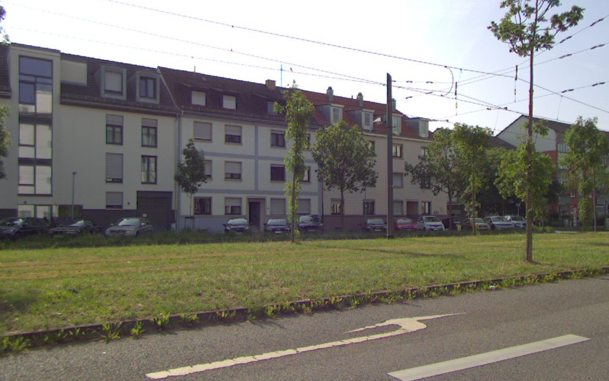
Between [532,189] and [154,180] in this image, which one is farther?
[154,180]

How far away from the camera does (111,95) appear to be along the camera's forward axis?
3774 centimetres

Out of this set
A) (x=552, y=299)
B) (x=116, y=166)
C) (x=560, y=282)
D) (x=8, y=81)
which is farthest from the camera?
(x=116, y=166)

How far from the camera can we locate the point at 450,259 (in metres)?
12.8

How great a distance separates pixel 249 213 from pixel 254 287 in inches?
1528

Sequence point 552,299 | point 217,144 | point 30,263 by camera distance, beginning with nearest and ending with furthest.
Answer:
point 552,299, point 30,263, point 217,144

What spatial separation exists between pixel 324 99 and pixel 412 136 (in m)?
10.8

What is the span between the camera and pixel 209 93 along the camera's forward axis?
44.8 metres

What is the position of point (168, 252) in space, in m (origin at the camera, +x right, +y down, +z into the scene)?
(-4.11, 1.78, 14.96)

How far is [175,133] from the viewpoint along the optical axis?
1602 inches

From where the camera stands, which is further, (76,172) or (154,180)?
(154,180)

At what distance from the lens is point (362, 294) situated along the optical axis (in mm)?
7930

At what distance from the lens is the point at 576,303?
7.91 meters

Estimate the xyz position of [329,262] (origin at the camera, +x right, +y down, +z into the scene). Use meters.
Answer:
(0.57, 1.56, 11.30)

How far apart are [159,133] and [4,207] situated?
1204 centimetres

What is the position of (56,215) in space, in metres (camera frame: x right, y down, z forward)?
(-17.79, 1.76, 35.54)

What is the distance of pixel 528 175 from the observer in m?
12.9

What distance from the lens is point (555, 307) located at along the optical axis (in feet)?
24.9

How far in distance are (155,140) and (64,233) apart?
53.0ft

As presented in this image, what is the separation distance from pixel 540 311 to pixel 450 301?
4.21 ft

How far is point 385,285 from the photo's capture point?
27.5ft

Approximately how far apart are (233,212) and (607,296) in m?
36.8

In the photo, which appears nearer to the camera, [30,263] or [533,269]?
[533,269]
